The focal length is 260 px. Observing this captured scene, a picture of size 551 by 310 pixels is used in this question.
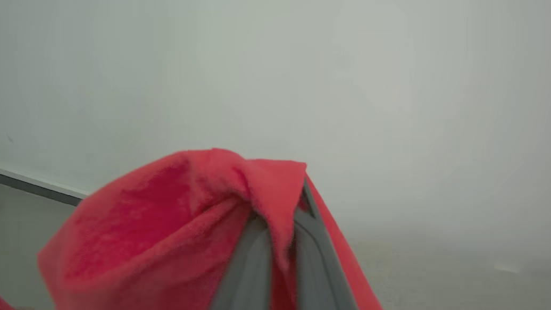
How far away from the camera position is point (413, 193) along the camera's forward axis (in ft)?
2.038

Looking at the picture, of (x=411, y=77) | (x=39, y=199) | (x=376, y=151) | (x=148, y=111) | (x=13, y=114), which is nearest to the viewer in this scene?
(x=411, y=77)

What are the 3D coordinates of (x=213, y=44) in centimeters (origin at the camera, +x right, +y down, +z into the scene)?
(-13.3, -23.5, 56.8)

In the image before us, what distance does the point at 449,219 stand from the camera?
0.631m

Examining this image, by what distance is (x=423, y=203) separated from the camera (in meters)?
0.626

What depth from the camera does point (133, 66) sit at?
0.619 metres

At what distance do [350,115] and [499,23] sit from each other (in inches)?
12.53

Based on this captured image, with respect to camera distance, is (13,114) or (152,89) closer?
(152,89)

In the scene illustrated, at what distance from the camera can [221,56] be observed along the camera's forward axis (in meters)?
0.574

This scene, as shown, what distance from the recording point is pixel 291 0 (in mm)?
505

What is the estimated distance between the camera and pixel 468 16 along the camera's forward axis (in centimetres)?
45.5

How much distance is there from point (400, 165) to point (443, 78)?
207mm

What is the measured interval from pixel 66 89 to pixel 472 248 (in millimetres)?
1138

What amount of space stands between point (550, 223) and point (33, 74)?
1357mm

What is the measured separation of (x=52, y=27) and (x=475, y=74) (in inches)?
36.83

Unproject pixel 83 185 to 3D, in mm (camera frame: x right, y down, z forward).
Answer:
(-579, 92, 804)

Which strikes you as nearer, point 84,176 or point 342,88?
point 342,88

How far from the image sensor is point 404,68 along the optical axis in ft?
1.684

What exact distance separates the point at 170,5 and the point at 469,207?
82.1cm

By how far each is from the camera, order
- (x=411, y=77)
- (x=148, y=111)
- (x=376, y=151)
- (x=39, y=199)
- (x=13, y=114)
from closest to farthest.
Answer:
(x=411, y=77), (x=376, y=151), (x=148, y=111), (x=13, y=114), (x=39, y=199)

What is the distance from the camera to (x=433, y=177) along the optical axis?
594 millimetres

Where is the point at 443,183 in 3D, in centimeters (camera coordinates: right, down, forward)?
(40.1, 6.7, 59.4)

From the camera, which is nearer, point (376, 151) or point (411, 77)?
point (411, 77)
